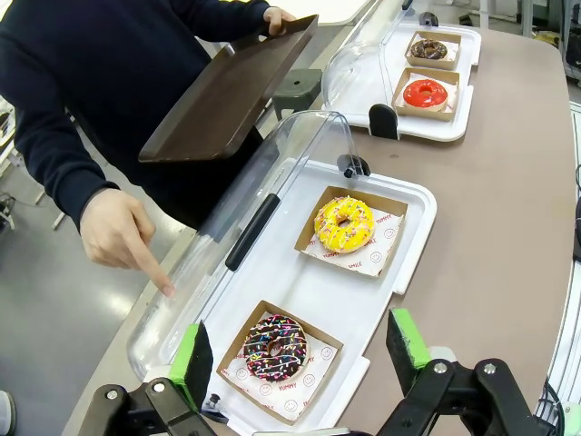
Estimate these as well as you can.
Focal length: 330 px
| point (512,412) to point (55,399) dist (cm) | 248.8 |
| distance between point (257,309) and point (273,137) (cm) | 24.7 |
| relative depth point (512,14) wrt point (428,380) (cm) | 196.6 |
| distance from camera to point (273,137) (cm) | 44.0 |
| point (257,309) z distance from camera (cm) | 47.0 |
| sensor-to-point (512,412) distance (cm) | 6.4 |
| farther one between point (55,399) and point (400,94) | point (55,399) |
